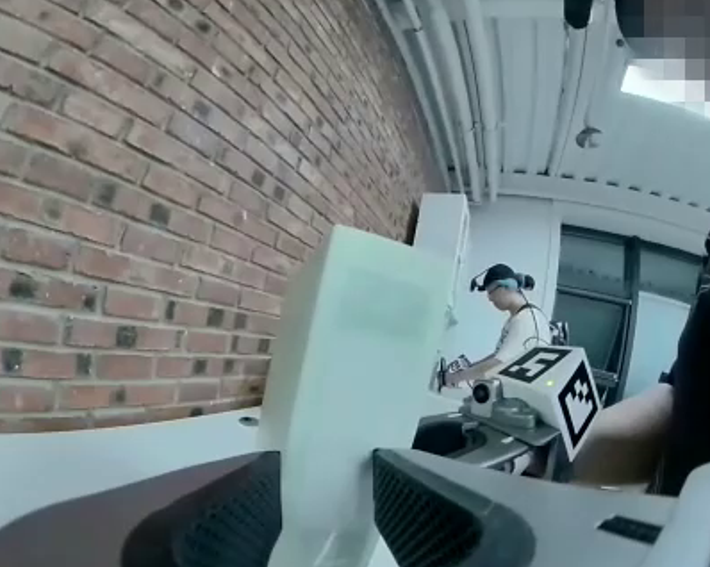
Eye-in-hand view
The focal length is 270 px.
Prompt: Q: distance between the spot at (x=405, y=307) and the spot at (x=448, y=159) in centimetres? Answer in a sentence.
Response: They're about 258 cm apart.

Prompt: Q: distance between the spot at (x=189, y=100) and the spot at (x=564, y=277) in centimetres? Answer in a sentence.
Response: They're about 328 cm apart.

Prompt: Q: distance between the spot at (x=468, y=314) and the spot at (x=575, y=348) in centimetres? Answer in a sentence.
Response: They're about 239 cm apart.

